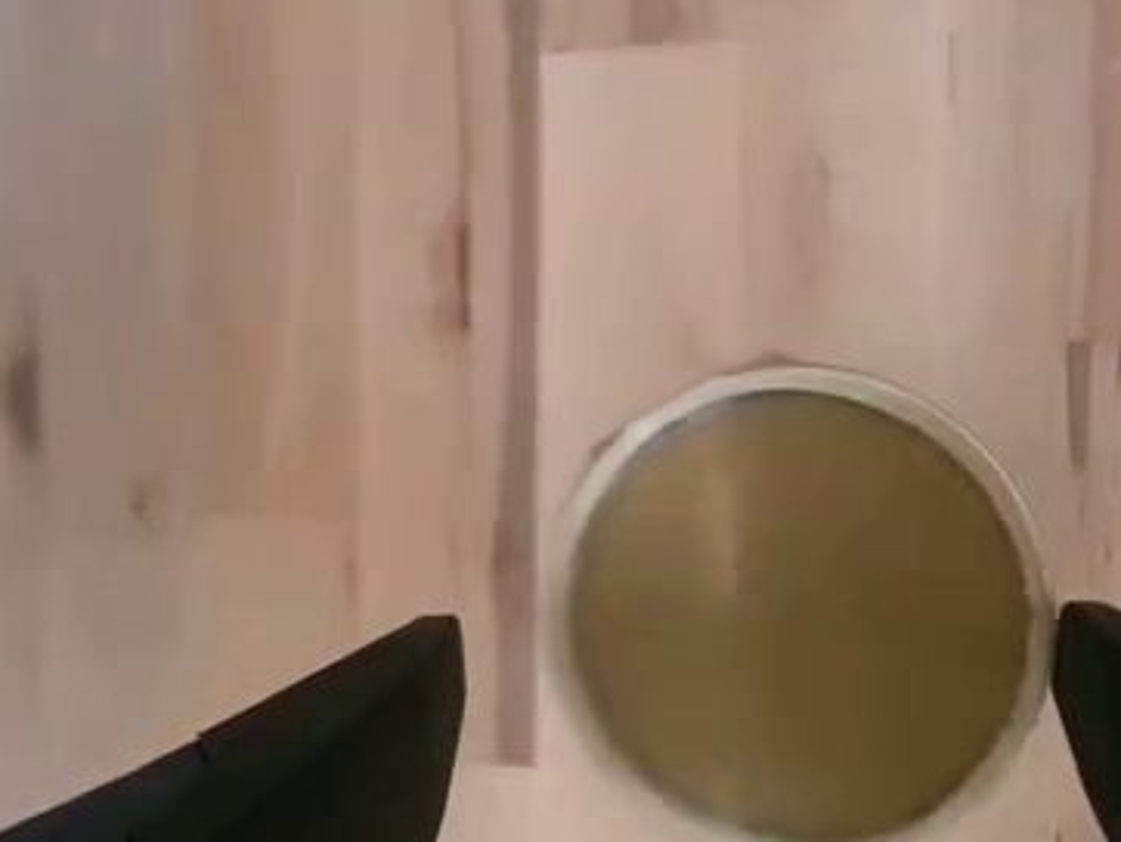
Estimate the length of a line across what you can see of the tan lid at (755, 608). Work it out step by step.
Actual span: about 5.6 cm
Edge pixels: (558, 608), (1051, 608)
Span in pixels = 1051 - 558 = 493 px
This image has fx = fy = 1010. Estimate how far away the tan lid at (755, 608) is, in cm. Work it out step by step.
Distance = focal length * actual span / span in pixels = 1010 * 5.6 / 493 = 11.5 cm
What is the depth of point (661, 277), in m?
0.23
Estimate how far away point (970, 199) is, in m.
0.21
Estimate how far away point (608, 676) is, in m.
0.12
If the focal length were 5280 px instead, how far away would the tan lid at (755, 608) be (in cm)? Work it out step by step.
Distance = focal length * actual span / span in pixels = 5280 * 5.6 / 493 = 60.0 cm
